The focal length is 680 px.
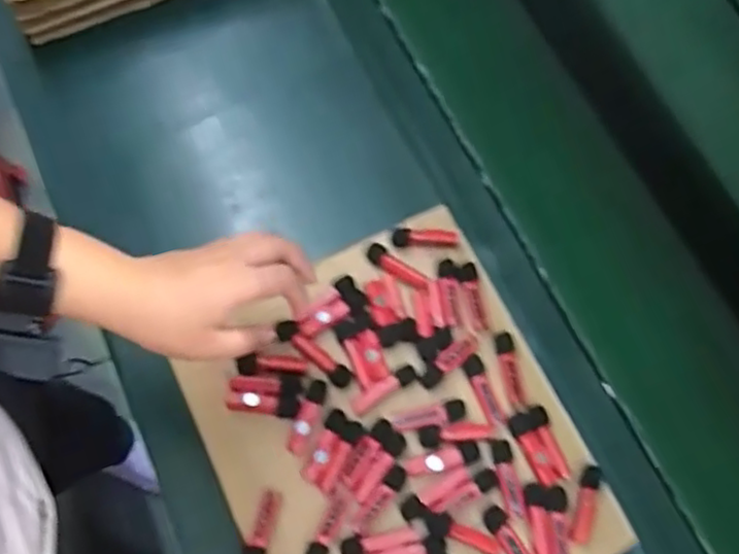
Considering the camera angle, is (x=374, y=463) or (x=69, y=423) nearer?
(x=374, y=463)

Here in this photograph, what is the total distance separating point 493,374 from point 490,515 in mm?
120

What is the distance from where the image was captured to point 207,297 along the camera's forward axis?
1.500ft

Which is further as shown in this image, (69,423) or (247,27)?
(69,423)

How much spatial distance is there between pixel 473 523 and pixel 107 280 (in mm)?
358

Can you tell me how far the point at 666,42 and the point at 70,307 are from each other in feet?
3.258

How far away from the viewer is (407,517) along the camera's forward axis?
1.877 feet

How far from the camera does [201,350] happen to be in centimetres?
46.4

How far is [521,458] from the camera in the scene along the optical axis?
58.4cm

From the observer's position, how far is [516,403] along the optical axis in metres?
0.598

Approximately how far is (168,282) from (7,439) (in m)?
0.145

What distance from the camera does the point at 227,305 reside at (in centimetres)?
46.3

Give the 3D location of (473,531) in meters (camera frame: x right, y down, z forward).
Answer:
(0.087, 0.213, 0.566)

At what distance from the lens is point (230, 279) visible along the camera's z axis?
0.464m

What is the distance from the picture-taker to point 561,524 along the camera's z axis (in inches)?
22.18

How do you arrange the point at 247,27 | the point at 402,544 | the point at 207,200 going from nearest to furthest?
the point at 402,544
the point at 207,200
the point at 247,27

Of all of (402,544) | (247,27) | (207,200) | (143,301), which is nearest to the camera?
(143,301)

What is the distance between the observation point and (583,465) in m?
0.584

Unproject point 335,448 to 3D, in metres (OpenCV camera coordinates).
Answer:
(-0.029, 0.147, 0.587)

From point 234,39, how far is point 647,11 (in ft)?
2.191

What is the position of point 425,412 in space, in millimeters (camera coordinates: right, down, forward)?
(49, 119, 597)

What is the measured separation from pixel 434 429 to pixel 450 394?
0.112 feet

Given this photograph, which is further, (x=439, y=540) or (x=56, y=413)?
(x=56, y=413)
